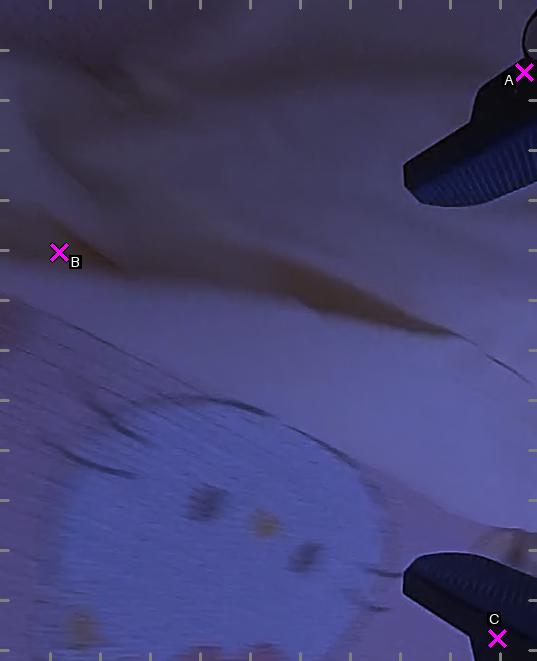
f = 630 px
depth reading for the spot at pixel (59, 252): 17 centimetres
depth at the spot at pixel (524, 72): 8 centimetres
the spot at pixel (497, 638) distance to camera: 8 centimetres
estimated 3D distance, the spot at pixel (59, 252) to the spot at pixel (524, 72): 13 centimetres
